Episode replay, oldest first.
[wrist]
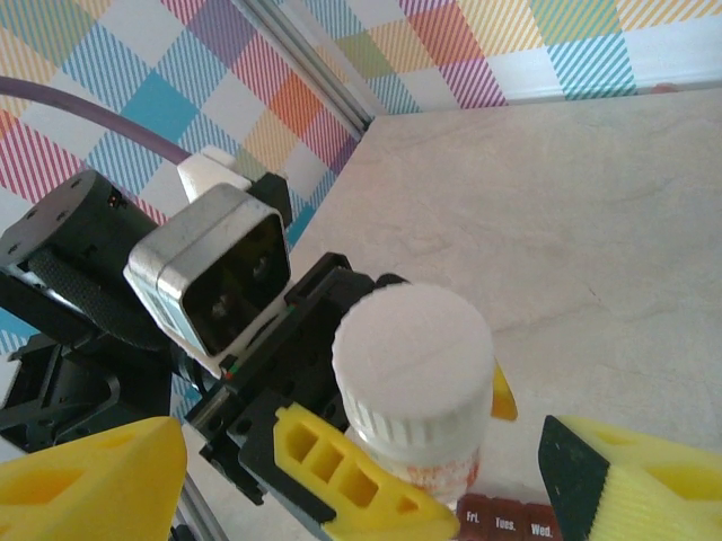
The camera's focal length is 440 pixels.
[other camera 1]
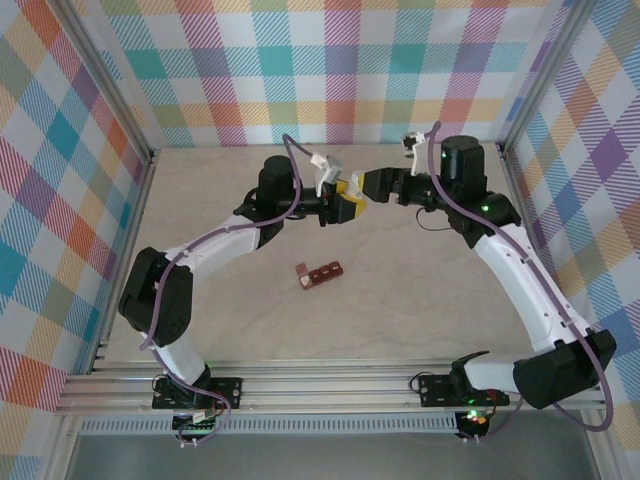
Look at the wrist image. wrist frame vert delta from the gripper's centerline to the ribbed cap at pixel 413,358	0.2 inches up.
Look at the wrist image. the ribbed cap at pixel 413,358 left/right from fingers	0.5 inches to the right.
